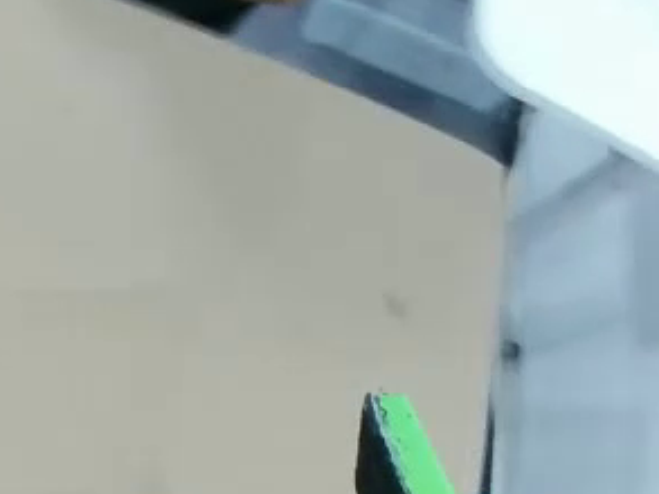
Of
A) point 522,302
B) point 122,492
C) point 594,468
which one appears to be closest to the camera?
point 122,492

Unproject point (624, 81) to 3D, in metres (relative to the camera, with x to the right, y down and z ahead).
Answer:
(0.239, -0.132, 0.626)

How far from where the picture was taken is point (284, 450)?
0.43 m

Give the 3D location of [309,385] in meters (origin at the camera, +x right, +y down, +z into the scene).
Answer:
(-0.010, 0.075, 0.444)

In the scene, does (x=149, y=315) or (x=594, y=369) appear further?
(x=594, y=369)

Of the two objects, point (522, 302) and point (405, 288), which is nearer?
point (405, 288)

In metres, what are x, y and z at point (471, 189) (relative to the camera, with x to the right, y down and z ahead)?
(0.093, -0.037, 0.533)

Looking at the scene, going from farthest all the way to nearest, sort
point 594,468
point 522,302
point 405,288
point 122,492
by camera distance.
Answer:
1. point 522,302
2. point 594,468
3. point 405,288
4. point 122,492

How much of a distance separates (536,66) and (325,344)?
0.28 meters

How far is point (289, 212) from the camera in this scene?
1.571ft

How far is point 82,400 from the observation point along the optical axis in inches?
15.65

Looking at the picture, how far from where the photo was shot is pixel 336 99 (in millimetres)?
521

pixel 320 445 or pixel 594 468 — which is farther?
pixel 594 468

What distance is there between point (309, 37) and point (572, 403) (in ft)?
2.91

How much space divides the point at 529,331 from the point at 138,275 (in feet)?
4.18

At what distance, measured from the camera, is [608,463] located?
1213 mm

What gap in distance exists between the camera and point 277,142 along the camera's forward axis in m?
0.49

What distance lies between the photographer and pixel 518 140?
172.7 cm

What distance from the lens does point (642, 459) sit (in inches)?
44.92

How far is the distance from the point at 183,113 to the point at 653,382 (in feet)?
3.14

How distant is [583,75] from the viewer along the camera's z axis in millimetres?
607

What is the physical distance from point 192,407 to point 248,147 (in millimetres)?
161

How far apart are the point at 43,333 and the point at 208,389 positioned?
0.298 feet
